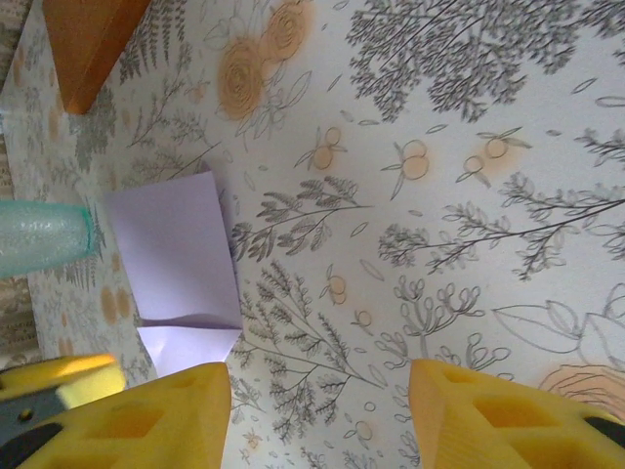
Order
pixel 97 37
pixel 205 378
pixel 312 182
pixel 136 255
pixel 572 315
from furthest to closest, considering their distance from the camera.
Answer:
pixel 97 37 → pixel 136 255 → pixel 312 182 → pixel 572 315 → pixel 205 378

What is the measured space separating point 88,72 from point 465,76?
32.3 cm

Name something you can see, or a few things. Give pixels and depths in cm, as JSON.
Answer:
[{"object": "paper", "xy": [181, 249], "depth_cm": 25.3}, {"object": "pale teal plastic cup", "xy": [44, 235], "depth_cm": 36.0}]

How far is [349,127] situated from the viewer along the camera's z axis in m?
0.168

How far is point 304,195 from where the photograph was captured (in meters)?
0.190

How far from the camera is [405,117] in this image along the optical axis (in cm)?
14.9

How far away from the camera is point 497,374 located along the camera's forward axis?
0.135 m

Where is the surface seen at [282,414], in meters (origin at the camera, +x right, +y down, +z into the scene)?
(-0.019, 0.104, 0.218)

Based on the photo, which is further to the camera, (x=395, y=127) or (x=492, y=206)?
(x=395, y=127)

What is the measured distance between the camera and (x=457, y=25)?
0.435 feet

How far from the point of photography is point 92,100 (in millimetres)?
358

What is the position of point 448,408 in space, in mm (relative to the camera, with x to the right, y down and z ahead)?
(24, 32, 69)

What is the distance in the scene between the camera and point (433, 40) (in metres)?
0.139

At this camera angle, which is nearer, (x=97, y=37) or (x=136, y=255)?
(x=136, y=255)

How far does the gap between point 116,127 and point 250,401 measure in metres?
0.256

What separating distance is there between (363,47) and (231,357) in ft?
0.642

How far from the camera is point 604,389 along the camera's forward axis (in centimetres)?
11.4

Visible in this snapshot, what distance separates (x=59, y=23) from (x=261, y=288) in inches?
13.20
